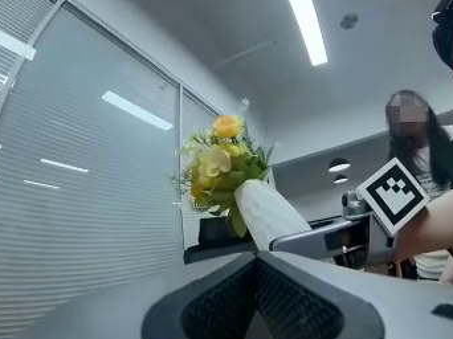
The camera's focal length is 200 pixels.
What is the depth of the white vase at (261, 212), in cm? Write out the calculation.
Actual size ≈ 5.8 cm
Edges: (245, 220), (286, 201)
Size in the image = √((286 − 245)² + (220 − 201)²) = 45 px
Distance = focal length × actual size ÷ size in the image = 200 × 5.8 ÷ 45 = 25.8 cm
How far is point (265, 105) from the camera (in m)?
3.79
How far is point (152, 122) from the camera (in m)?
1.25
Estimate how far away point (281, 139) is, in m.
3.46
